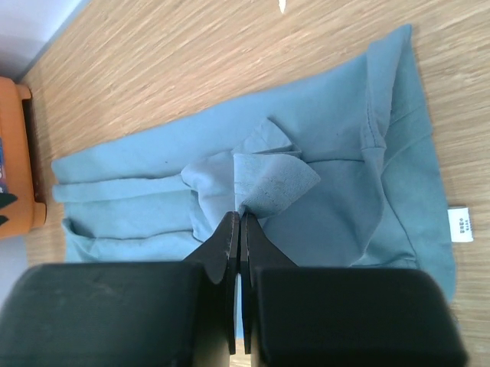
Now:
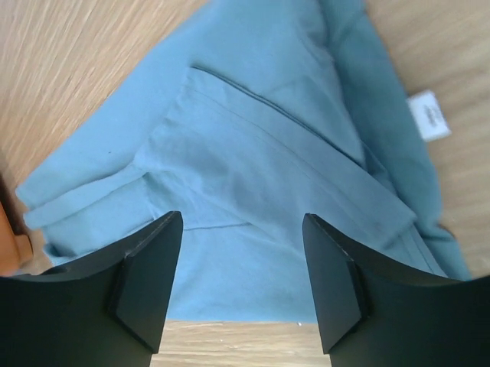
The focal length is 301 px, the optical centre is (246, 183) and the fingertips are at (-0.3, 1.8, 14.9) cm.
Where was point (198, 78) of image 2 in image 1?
[268, 128]
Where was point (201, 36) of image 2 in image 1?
[288, 100]
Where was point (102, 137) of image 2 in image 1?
[161, 146]
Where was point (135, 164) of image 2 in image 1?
[182, 177]
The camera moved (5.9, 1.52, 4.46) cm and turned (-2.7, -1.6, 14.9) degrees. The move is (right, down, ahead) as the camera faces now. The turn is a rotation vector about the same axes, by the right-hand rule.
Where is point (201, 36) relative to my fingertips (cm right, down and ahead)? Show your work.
Same point in image 1: (288, 100)
Lens distortion: small
Without the rotation = (288, 100) rotated by (2.7, 1.6, -14.9) degrees = (272, 75)
Shift in x = 272 - 201 = 71 px
Pixels from centre = 272 - 246 = 26 px
Depth = (focal length * move right - pixels from centre * move ahead) / shift = (301 * 5.9 - 26 * 4.46) / 71 = (1775.9 - 115.96) / 71 = 1659.94 / 71 = 23.4 cm
Right of the camera = (x - centre x) * depth / focal length = (201 - 246) * 23.4 / 301 = -3.5 cm
Down from the camera = (y - centre y) * depth / focal length = (36 - 183) * 23.4 / 301 = -11.4 cm
From the fingertips = (right, down, depth) - fingertips = (-3.5, -11.4, 23.4) - (-0.3, 1.8, 14.9) = (-3.2, -13.2, 8.5) cm
Between the fingers? no
